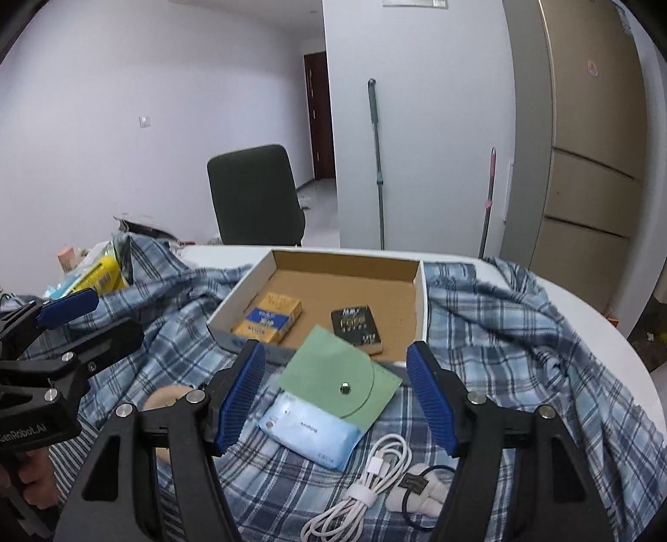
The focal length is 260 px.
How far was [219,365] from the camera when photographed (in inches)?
10.94

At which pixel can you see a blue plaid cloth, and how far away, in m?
(506, 340), 0.272 m

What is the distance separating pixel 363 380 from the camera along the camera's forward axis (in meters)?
0.22

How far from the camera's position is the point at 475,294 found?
0.32m

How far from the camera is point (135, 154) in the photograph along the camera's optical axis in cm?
127.7

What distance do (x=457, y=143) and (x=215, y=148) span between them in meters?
2.00

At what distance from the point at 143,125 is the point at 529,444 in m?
2.12

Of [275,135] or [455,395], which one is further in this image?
[275,135]

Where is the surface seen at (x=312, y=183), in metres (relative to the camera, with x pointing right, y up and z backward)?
(-0.341, 1.417, -4.082)

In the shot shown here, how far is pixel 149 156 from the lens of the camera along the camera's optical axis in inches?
55.04

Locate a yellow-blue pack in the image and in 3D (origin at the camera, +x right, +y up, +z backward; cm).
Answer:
[270,317], at (-7.7, -5.7, -31.5)

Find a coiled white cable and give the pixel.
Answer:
(364,487)

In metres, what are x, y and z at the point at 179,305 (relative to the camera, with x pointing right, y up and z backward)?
(-0.227, -0.050, -0.340)

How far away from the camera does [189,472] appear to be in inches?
1.61

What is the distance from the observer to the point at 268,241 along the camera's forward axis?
1.21 meters

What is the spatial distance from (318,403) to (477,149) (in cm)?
133.3

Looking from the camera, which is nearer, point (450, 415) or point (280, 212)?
point (450, 415)

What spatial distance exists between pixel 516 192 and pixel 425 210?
50.9 cm

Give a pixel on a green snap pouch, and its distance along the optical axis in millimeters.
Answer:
(341, 382), 219 millimeters

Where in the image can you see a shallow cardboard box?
(422, 289)

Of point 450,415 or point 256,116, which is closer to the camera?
point 450,415

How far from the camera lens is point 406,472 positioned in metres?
0.15

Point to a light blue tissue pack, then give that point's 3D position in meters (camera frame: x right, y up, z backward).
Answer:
(310, 433), at (-0.018, -0.129, -0.181)
